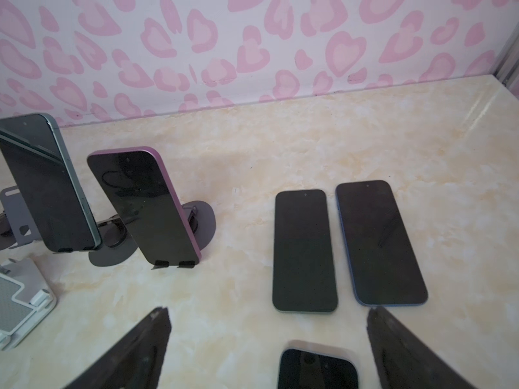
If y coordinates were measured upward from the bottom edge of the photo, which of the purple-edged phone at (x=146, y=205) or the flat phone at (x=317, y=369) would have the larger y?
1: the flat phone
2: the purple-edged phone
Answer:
2
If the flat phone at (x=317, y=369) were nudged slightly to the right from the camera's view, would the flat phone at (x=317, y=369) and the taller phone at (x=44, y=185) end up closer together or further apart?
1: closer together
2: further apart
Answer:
2
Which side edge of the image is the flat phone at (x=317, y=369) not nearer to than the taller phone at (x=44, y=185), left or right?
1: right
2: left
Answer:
2
